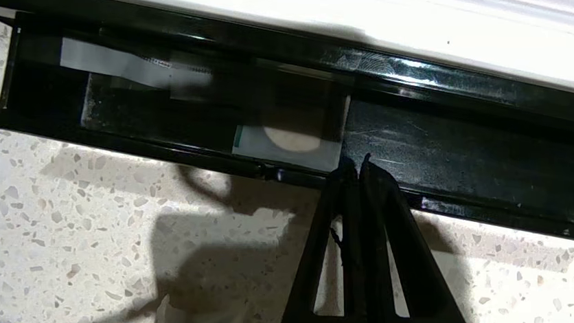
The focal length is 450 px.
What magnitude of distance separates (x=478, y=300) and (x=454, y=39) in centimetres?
10.7

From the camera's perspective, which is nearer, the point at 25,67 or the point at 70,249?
the point at 25,67

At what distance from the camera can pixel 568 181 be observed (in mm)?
156

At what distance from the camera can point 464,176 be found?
0.158 meters

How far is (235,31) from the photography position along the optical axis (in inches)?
4.54

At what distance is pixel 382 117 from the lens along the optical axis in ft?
0.521

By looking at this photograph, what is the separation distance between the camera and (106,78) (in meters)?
0.166

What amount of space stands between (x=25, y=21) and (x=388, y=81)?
99 mm

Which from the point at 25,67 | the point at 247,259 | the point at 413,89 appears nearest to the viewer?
the point at 413,89

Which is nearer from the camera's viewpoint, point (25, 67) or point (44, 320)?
point (25, 67)

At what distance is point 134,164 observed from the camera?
178 mm

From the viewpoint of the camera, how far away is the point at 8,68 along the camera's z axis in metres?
0.133

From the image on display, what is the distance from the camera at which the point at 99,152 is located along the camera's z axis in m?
0.179

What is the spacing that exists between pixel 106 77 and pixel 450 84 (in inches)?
4.67

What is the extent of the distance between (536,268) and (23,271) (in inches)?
7.94

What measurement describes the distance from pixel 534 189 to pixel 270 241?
3.96 inches

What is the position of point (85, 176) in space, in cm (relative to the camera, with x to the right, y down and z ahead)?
(-7.7, 0.6, 17.8)

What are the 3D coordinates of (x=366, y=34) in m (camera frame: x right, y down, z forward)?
(0.020, -0.032, 0.113)

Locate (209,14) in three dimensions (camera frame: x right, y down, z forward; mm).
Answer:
(-19, -36, 117)

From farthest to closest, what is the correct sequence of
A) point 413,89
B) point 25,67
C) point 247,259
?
point 247,259 → point 25,67 → point 413,89

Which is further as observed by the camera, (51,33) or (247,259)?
(247,259)

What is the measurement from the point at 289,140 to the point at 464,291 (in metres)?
0.091

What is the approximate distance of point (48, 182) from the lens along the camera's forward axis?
7.05 inches
